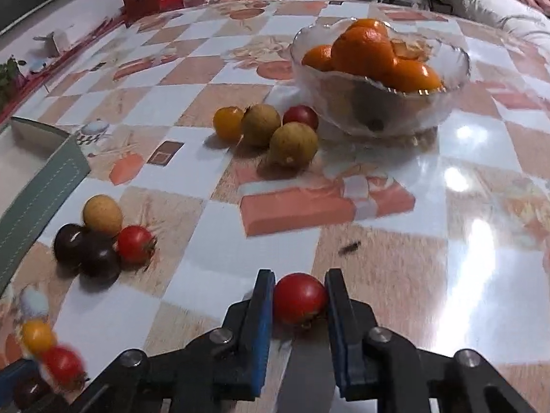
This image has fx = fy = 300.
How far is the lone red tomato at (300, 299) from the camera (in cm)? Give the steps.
True size ≈ 2.2 cm
Endpoints: (299, 327), (301, 272)
Size in the image = √((301 − 299)² + (327 − 272)²) = 55 px
Distance = focal length × true size ÷ size in the image = 300 × 2.2 ÷ 55 = 12.0 cm
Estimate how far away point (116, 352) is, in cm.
11.1
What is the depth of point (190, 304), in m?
0.127
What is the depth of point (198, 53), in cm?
30.2
